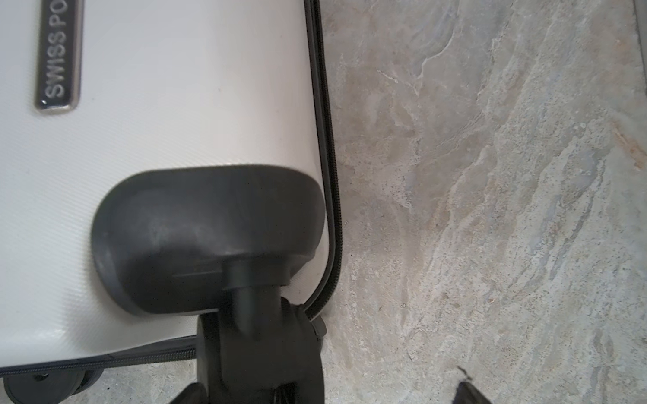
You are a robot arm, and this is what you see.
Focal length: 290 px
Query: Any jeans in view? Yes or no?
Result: no
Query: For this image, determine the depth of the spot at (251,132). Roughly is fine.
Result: 0.11 m
